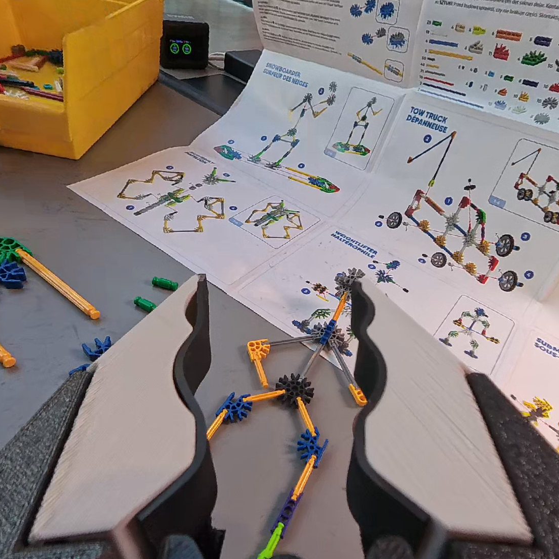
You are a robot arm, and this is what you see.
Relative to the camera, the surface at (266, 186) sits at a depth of forty-two centimetres.
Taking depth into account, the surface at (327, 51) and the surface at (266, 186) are fourteen centimetres apart.
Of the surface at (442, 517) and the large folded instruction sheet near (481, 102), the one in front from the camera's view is the surface at (442, 517).
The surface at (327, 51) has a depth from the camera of forty-three centimetres.
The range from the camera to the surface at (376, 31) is thirty-eight centimetres.
